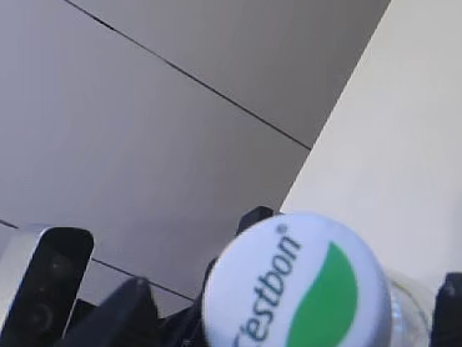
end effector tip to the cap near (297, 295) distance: 26 millimetres
